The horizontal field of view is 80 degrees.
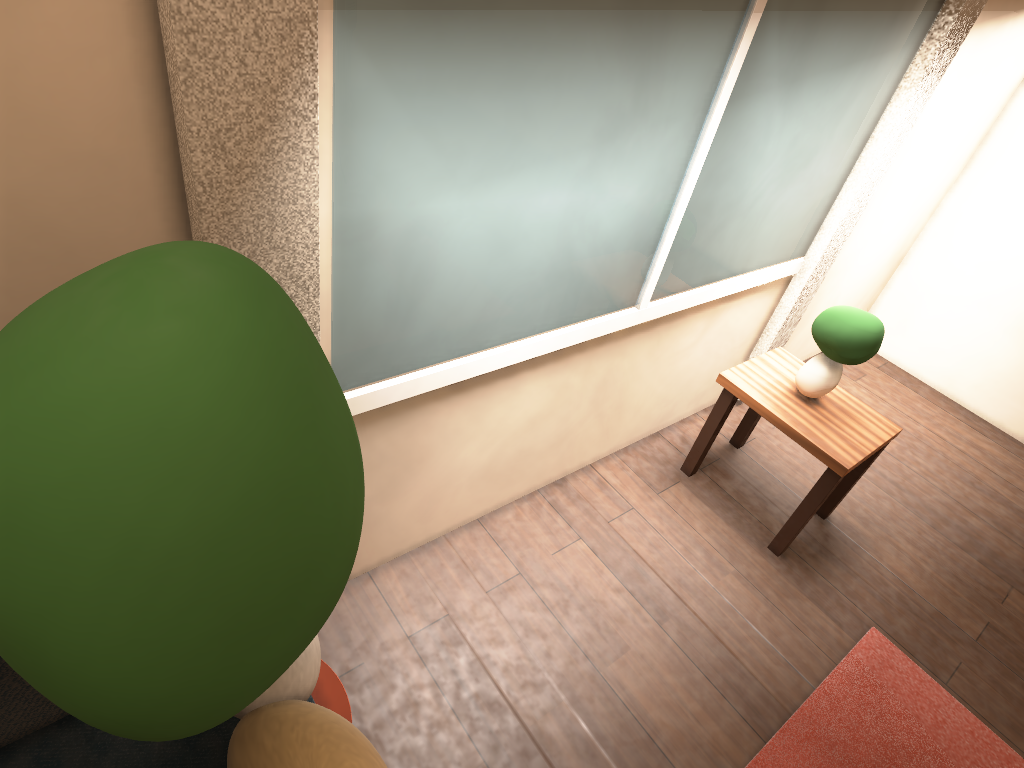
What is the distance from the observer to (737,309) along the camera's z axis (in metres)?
2.42

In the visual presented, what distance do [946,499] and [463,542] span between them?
2.21 meters

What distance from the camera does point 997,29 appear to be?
7.592 feet

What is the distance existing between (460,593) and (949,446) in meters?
2.63

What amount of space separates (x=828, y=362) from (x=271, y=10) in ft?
6.50

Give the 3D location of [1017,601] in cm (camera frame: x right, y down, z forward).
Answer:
(193.4, 83.2, 233.4)

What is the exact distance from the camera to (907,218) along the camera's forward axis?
301.7cm

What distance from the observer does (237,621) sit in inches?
22.68

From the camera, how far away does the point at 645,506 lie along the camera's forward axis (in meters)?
2.34

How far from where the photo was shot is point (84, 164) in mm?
811

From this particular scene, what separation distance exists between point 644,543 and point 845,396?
3.068 ft

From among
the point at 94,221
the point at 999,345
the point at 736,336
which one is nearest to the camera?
the point at 94,221

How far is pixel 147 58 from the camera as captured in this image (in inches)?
30.85

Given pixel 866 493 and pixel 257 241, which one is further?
pixel 866 493

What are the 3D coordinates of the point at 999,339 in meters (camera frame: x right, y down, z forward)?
(2.519, -0.230, 3.152)

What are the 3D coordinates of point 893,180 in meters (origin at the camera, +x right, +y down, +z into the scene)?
(1.625, -0.867, 2.599)

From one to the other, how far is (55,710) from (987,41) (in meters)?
3.46

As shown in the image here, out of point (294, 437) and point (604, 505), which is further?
point (604, 505)

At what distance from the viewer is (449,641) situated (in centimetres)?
178.4

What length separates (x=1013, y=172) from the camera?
293.1 centimetres

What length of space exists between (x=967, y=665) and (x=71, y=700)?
254.8 cm

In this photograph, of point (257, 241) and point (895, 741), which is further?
point (895, 741)

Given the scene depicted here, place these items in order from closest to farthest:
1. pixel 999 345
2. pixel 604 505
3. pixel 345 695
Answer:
pixel 345 695, pixel 604 505, pixel 999 345
